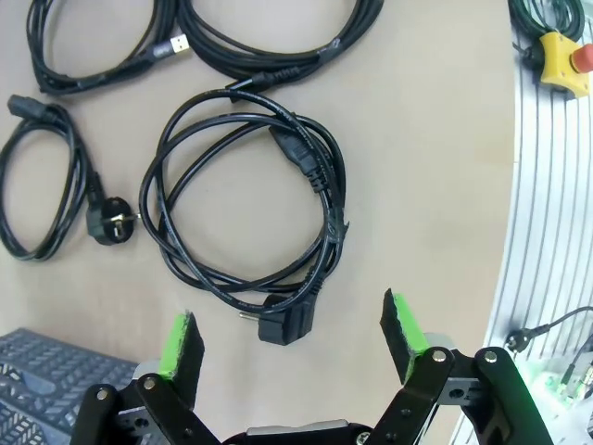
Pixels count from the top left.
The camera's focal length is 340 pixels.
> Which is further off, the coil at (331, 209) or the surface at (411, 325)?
The coil at (331, 209) is more distant.
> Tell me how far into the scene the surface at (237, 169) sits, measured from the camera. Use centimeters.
I'd estimate 25.3 centimeters.
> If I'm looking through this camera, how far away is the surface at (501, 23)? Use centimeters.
The camera is 22.8 centimeters from the surface at (501, 23).
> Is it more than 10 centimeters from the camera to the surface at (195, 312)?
yes
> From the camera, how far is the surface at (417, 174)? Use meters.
The depth is 0.250 meters.
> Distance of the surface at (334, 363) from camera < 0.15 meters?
no
